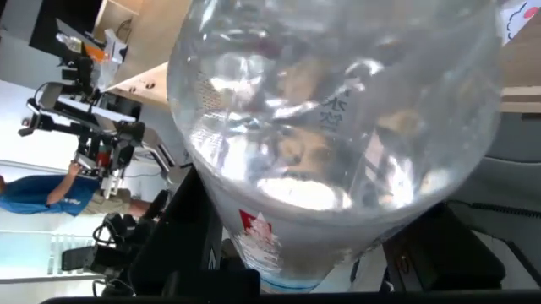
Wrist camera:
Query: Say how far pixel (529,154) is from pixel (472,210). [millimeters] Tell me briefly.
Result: Just about 251 mm.
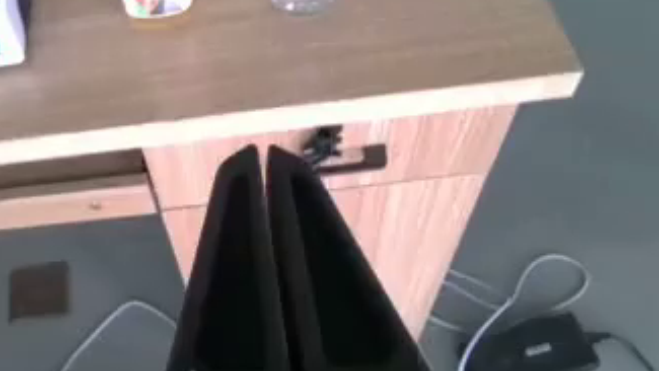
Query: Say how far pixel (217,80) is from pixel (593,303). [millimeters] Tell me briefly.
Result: Just about 939 mm.
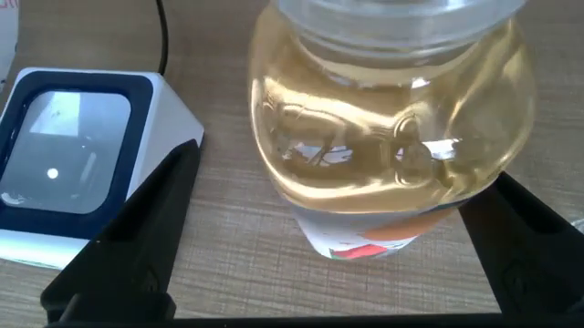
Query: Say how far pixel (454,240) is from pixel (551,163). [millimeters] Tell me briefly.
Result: Just about 82 mm.
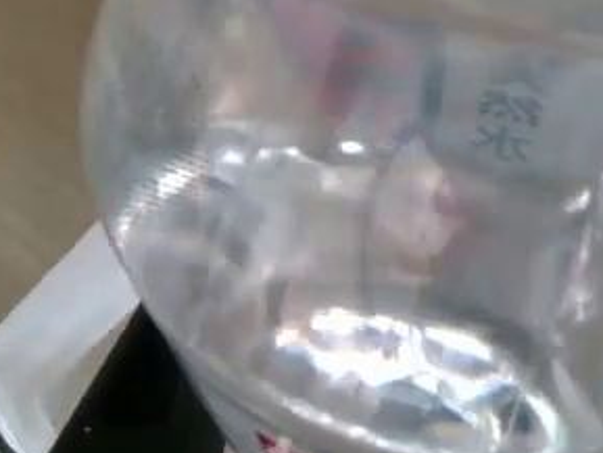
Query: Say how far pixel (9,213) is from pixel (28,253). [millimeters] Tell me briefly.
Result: Just about 32 mm.
